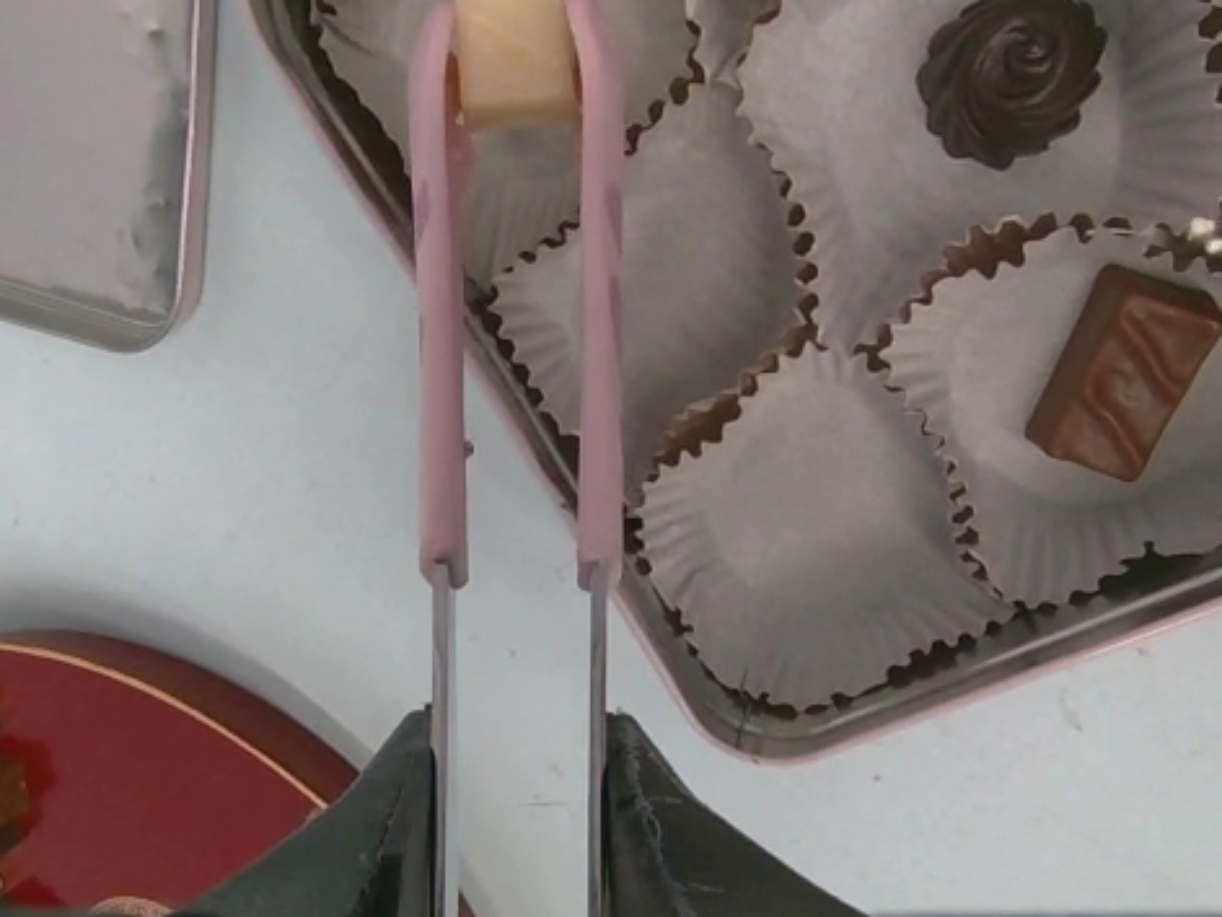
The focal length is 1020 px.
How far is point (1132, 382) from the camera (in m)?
0.181
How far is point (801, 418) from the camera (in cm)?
21.2
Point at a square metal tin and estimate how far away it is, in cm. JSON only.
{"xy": [723, 713], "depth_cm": 20.8}
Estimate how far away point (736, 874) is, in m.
0.086
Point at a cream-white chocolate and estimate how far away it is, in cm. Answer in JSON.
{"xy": [516, 53], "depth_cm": 13.2}
